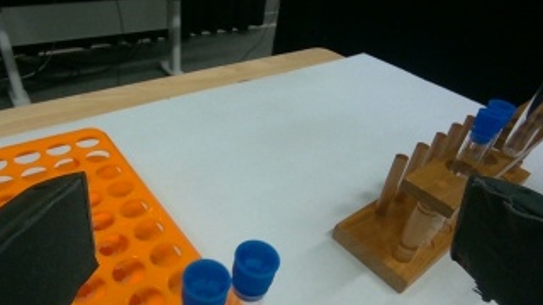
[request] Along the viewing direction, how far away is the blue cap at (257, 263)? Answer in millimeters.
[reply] It's 131 mm away.
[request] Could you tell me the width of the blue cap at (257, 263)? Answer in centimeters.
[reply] It's about 1.4 cm across.
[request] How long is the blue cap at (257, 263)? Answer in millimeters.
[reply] Roughly 21 mm at its longest.
